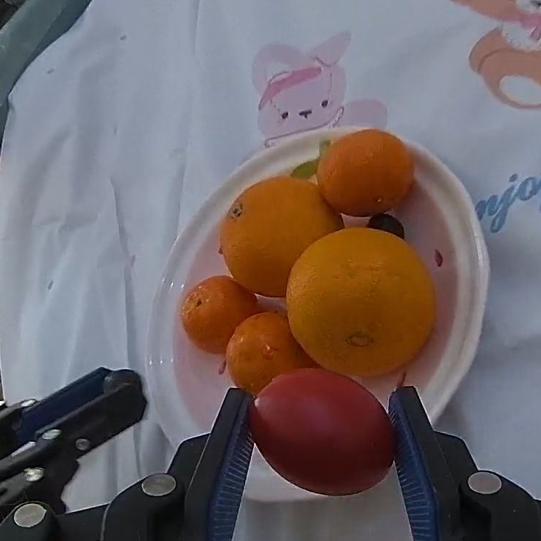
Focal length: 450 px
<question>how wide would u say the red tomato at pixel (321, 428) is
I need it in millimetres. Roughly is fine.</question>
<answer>38 millimeters</answer>
